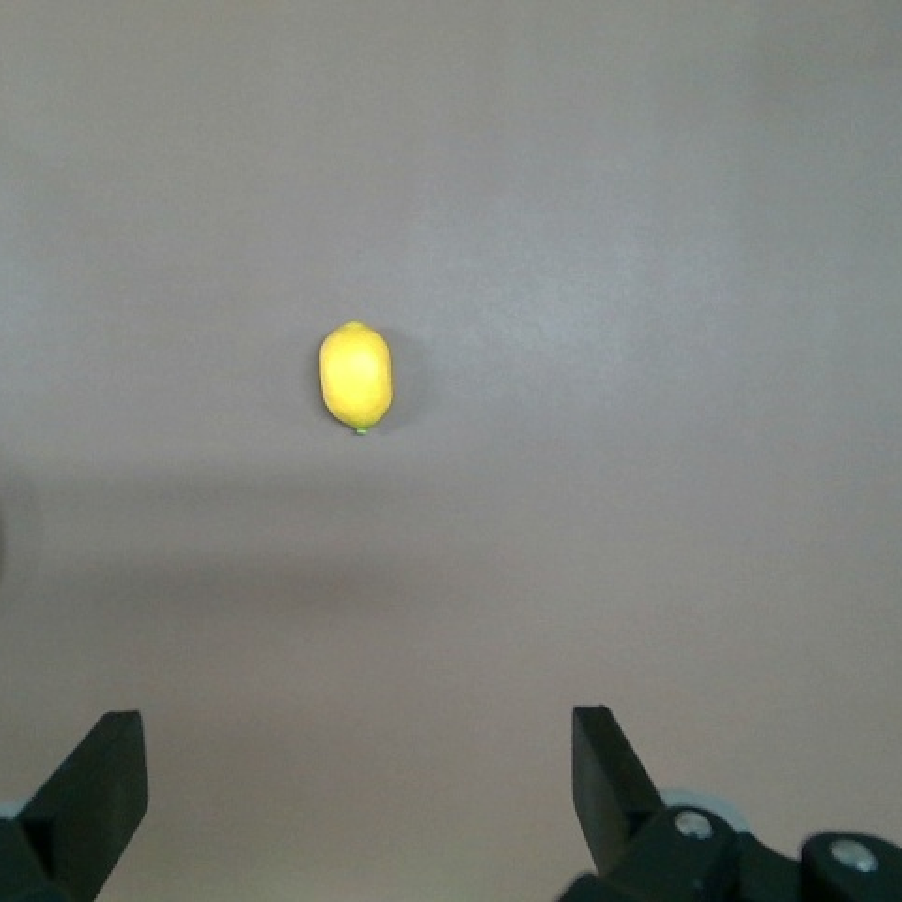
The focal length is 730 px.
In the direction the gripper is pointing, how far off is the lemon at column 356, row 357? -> 43.5 cm
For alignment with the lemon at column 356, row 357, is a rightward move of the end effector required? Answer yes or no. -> no
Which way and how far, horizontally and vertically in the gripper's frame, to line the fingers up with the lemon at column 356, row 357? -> left 2.7 cm and up 8.7 cm
